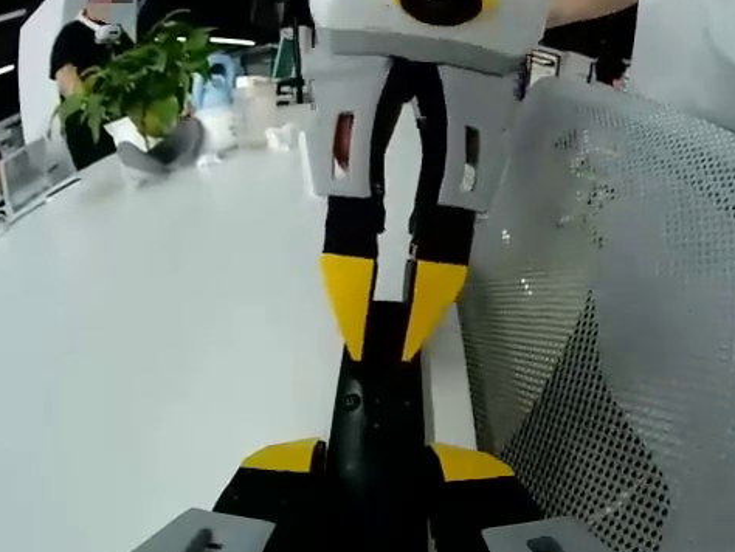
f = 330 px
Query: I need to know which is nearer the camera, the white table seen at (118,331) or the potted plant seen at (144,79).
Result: Should be the white table.
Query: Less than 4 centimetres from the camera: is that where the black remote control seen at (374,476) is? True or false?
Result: False
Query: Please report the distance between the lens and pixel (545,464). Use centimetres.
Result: Roughly 13.0 centimetres from the viewpoint.
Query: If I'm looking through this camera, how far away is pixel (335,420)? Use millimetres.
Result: Its depth is about 114 millimetres.
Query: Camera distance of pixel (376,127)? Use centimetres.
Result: Maybe 11.0 centimetres.
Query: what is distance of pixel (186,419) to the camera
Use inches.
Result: It's about 5.3 inches away.
